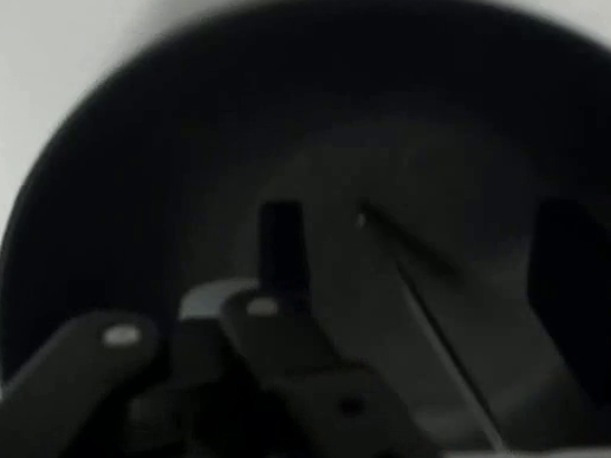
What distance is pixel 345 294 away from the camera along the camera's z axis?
26.0 cm

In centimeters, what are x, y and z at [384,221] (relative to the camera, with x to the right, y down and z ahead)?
(2.3, -0.2, 25.2)

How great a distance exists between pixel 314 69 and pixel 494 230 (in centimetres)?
6.8

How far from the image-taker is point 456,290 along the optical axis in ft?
0.826

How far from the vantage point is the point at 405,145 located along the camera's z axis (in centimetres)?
24.4

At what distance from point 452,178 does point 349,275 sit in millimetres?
42

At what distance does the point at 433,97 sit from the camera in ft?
0.769

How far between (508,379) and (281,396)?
16.9 cm

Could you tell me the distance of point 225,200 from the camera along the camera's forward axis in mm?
249

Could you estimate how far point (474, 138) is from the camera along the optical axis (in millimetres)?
237

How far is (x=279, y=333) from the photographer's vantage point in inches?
4.57

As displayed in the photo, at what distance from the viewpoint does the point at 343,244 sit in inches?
10.08

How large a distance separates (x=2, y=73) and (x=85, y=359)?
0.616 feet

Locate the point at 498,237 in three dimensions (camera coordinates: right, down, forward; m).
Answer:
(0.054, 0.003, 0.246)

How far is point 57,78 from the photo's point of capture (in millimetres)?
267

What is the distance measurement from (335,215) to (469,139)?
45 millimetres

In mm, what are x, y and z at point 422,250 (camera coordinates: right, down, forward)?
(34, 6, 252)

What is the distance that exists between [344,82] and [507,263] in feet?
0.228
